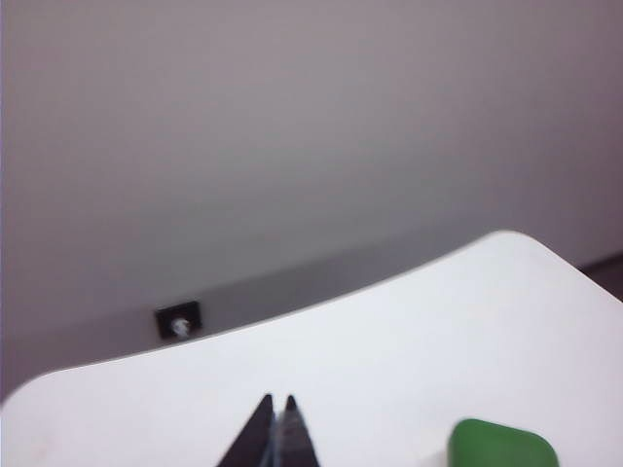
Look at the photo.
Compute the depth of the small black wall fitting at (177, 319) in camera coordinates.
94.2 cm.

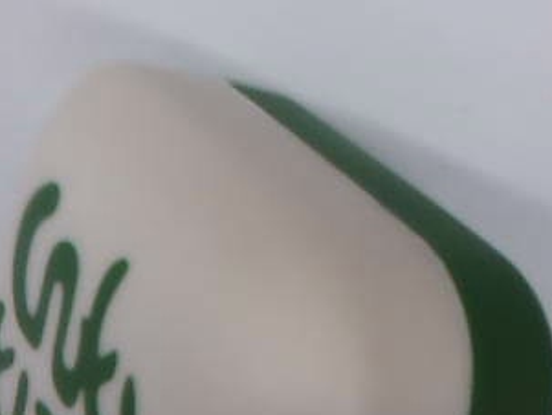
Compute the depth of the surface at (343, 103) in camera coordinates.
22.0 cm.

